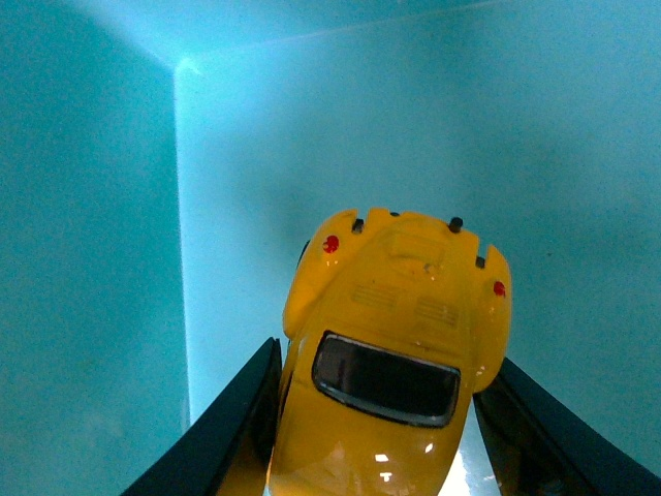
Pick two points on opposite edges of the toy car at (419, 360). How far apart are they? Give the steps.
Actual size ≈ 3.9 cm
Endpoints: (289, 348), (498, 368)
Size in the image = √((498 − 289)² + (368 − 348)²) = 210 px
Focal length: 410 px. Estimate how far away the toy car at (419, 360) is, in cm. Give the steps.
Distance = focal length × actual size ÷ size in the image = 410 × 3.9 ÷ 210 = 7.6 cm
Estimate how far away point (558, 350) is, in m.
0.15
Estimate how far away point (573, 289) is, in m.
0.15
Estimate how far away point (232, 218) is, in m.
0.18
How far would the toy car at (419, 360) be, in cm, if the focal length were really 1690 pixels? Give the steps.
Distance = focal length × actual size ÷ size in the image = 1690 × 3.9 ÷ 210 = 31.4 cm
